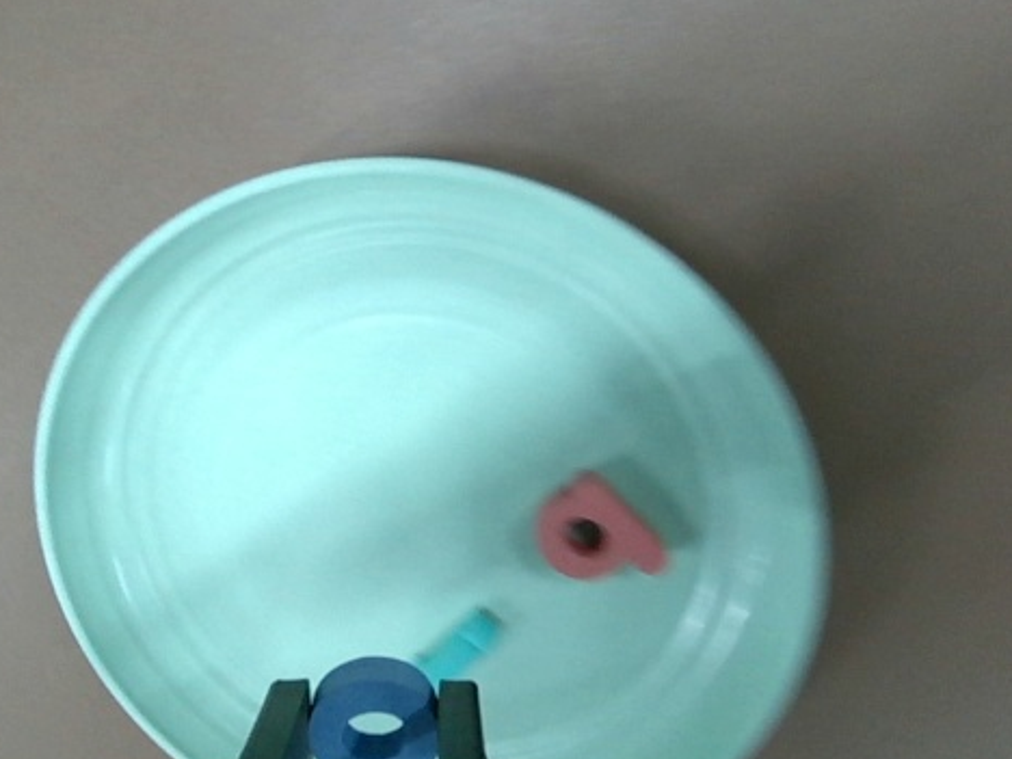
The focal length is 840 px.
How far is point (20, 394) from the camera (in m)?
0.237
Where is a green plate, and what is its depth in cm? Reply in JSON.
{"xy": [323, 401], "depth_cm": 21.6}
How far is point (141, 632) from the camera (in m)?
0.237
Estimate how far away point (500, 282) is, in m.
0.194
